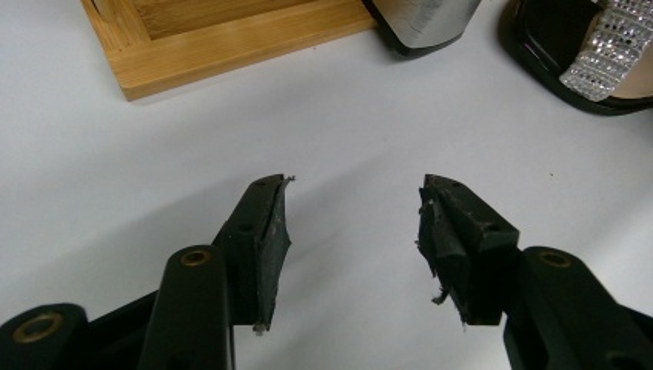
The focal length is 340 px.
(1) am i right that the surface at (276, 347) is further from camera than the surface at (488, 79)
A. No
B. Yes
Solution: A.
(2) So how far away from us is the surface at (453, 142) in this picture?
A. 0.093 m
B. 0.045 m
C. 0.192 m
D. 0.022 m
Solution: C.
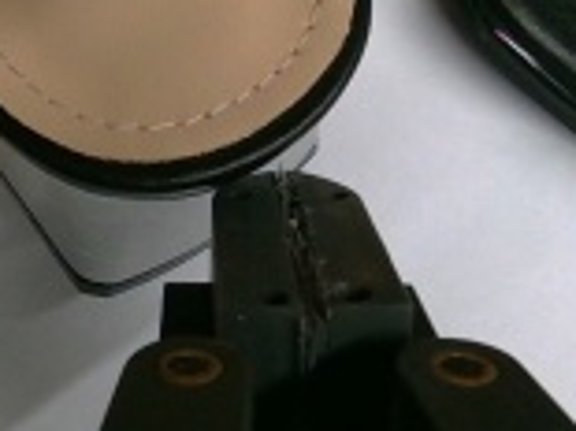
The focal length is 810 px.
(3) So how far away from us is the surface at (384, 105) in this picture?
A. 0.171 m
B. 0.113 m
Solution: A.
